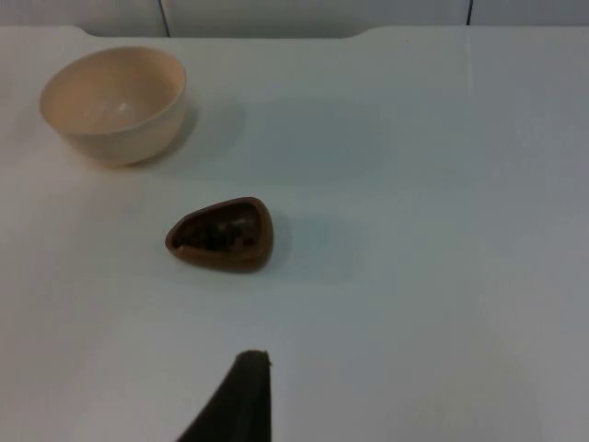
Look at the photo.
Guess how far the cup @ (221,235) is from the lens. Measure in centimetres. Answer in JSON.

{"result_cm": 49.8}

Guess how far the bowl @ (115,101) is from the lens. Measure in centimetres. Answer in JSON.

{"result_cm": 62.6}

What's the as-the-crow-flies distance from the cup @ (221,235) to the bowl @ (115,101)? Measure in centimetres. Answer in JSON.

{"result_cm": 23.7}

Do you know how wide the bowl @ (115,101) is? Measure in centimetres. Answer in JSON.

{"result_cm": 14.0}

